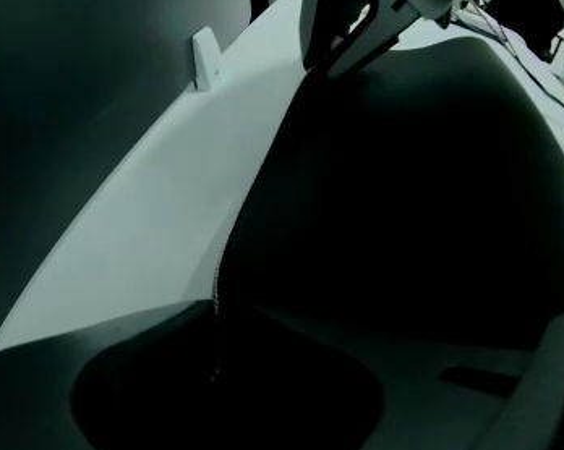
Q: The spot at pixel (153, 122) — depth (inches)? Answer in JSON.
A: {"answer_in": 7.3}
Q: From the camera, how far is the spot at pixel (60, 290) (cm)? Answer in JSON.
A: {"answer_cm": 12.2}
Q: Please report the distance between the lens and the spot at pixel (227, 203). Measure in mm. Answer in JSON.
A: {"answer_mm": 165}
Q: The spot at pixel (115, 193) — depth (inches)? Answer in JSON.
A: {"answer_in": 6.3}
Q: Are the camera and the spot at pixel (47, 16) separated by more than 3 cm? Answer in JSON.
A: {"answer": true}
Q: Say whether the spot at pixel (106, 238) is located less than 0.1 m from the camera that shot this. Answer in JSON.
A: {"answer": false}
